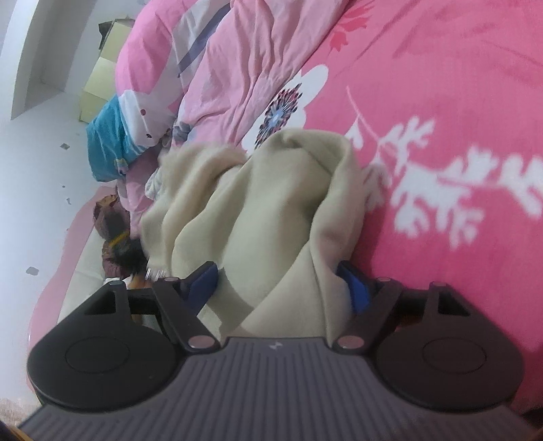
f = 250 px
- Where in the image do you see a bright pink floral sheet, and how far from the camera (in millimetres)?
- (441, 102), 124 mm
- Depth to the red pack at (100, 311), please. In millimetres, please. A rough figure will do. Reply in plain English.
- I don't see any red pack in this image.
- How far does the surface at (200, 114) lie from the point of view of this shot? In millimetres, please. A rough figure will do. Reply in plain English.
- From where the picture was taken, the surface at (200, 114) is about 581 mm away.
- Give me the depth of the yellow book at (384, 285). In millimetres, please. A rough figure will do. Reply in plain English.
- I don't see the yellow book anywhere in the frame.
